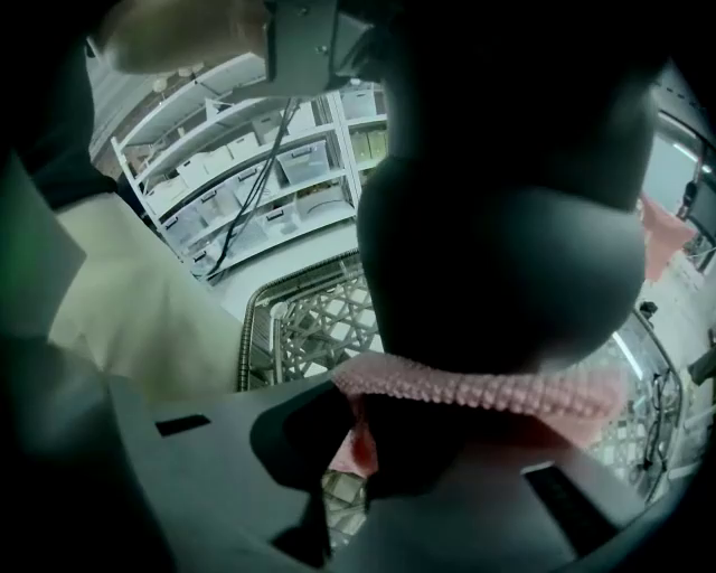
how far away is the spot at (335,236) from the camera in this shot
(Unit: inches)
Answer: The camera is 68.1 inches from the spot at (335,236).
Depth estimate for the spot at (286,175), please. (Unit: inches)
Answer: The camera is 48.1 inches from the spot at (286,175).
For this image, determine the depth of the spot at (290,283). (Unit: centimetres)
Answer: It's roughly 28.5 centimetres from the lens.
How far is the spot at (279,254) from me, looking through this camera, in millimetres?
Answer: The spot at (279,254) sits about 1728 millimetres away.
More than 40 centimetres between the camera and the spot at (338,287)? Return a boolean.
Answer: False
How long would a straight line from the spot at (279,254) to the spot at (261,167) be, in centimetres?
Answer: I'd say 90.2 centimetres.
